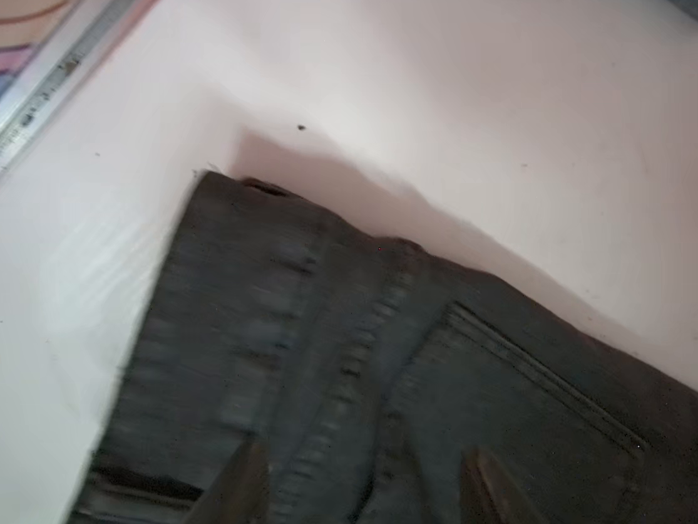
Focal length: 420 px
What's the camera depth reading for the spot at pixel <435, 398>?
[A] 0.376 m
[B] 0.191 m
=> [B]
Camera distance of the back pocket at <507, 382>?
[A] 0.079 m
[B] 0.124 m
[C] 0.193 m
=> [C]
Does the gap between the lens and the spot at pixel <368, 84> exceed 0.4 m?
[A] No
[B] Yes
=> [A]
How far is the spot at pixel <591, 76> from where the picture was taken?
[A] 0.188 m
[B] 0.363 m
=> [A]
